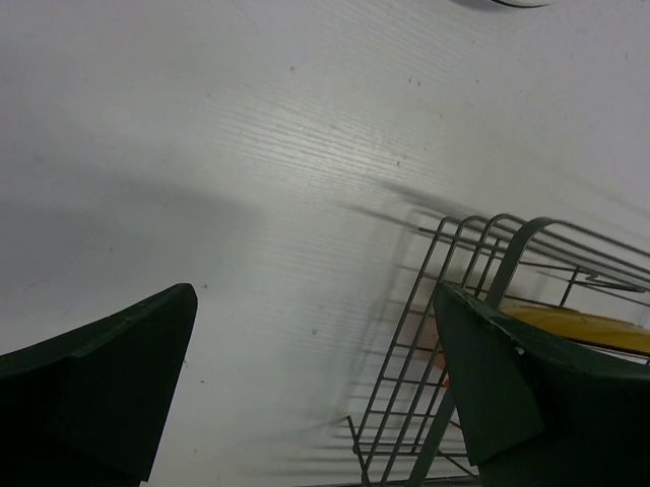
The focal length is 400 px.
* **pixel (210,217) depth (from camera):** 251 millimetres
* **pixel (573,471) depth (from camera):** 69 millimetres
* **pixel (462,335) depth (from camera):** 118 millimetres
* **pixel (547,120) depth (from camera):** 329 millimetres
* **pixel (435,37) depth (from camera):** 274 millimetres
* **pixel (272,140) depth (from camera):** 252 millimetres
